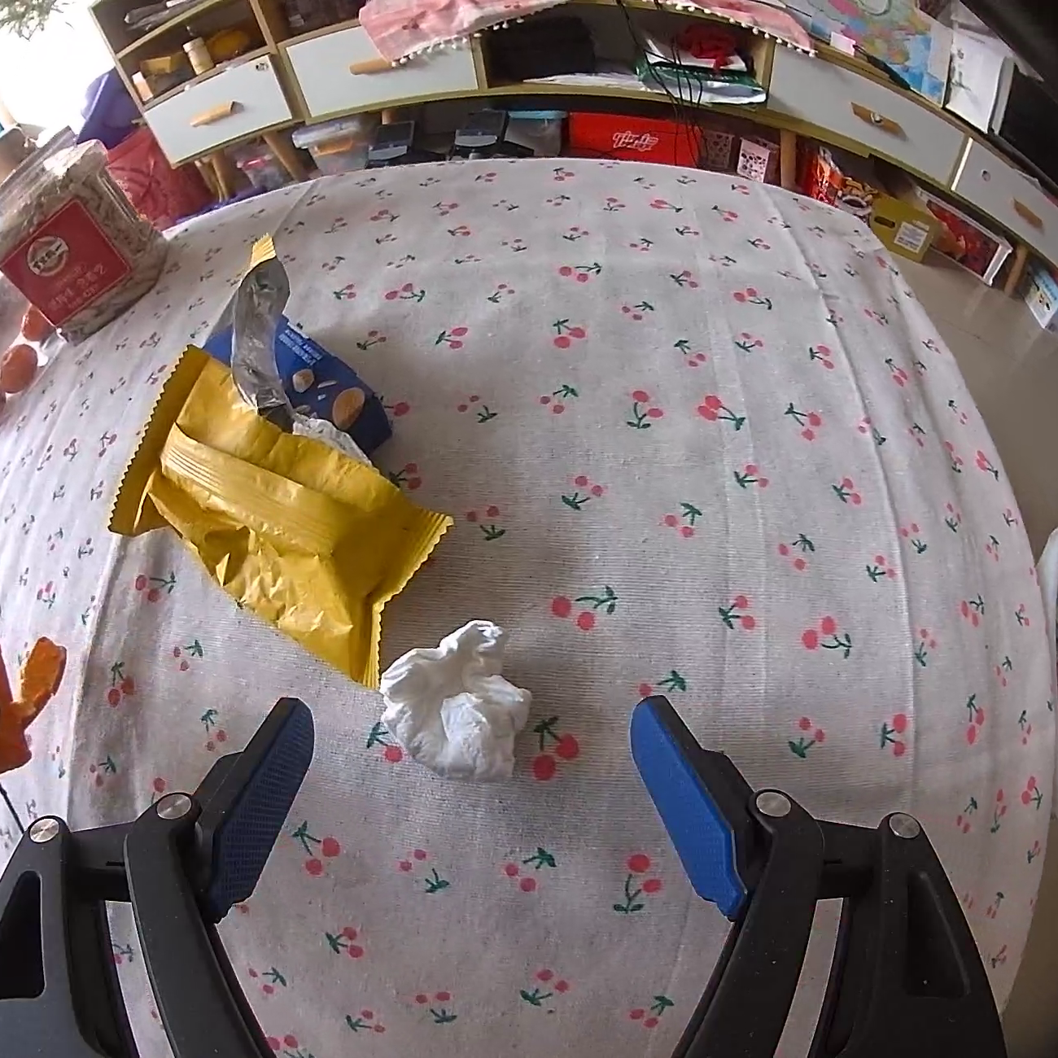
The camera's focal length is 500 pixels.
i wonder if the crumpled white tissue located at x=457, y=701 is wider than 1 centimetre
yes
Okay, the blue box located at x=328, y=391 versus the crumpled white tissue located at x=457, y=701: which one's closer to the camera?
the crumpled white tissue
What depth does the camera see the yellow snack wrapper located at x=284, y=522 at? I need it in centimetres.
13.2 centimetres
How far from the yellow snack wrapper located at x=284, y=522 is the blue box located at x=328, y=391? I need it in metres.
0.051 metres
